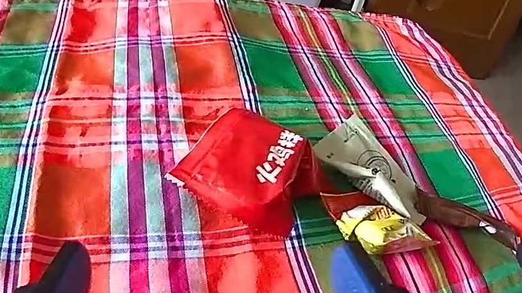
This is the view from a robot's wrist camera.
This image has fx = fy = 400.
[request] To get the red snack packet at (248,175) sliding toward the yellow wrapper at (383,230), which side of it do I hit, left or right, camera view? Answer in JSON.
[reply] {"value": "left"}
[request] In a y-up frame laid over the photo, is the y component of the offset vector from the red snack packet at (248,175) toward the yellow wrapper at (383,230) positive or negative? Answer in JSON.
[reply] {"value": "negative"}
[request] After rotating the frame by 180°, which direction from the yellow wrapper at (383,230), right or left, would you look to find the red snack packet at (248,175)? Answer in JSON.
[reply] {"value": "right"}
